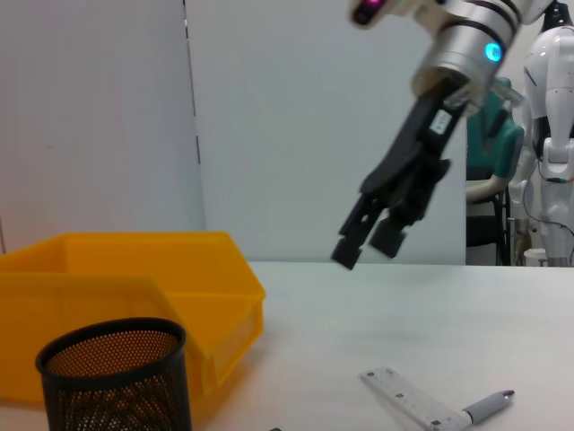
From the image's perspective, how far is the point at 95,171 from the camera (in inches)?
24.36

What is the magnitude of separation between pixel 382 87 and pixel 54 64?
0.426m

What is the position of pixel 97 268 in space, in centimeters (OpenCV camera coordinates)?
(-18.5, 5.2, 55.4)

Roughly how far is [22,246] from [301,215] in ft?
1.384

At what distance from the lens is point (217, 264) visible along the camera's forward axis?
517 millimetres

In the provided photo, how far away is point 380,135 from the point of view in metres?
0.779

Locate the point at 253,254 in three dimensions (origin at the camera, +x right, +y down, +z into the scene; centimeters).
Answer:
(-4.4, 5.9, 87.2)

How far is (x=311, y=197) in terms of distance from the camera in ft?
2.712

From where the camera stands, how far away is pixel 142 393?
0.947 ft

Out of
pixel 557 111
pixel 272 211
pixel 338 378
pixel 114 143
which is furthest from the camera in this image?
pixel 557 111

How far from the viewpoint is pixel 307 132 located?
0.806 metres

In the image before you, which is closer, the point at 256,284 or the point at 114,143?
the point at 256,284

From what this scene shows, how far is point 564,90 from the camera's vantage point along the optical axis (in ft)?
5.503

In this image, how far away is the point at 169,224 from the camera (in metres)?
0.780

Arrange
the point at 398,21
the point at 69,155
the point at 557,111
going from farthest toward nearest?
1. the point at 557,111
2. the point at 398,21
3. the point at 69,155

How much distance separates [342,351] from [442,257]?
0.329 m

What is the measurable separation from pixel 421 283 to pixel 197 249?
0.322 m

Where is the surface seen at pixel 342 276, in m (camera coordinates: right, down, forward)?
(0.085, 0.082, 0.758)

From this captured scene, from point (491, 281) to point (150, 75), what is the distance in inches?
20.23

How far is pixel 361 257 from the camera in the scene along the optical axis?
82.2 centimetres

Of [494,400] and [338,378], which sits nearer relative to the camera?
[494,400]

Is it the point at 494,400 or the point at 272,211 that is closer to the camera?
the point at 494,400

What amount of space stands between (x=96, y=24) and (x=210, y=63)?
22.7 centimetres
